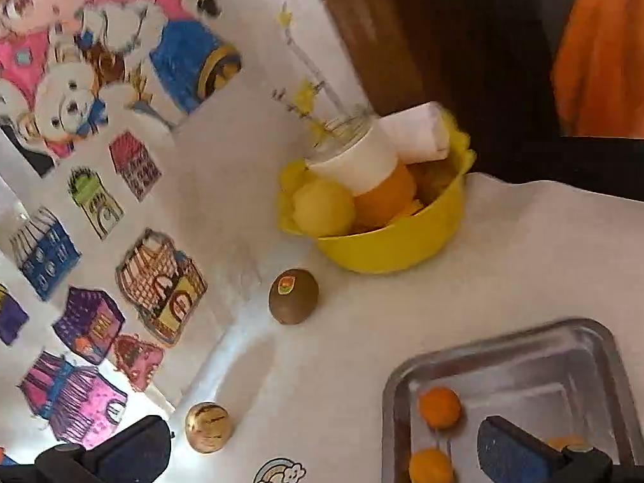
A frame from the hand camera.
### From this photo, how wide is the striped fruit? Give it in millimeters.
47

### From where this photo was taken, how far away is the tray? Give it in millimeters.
372

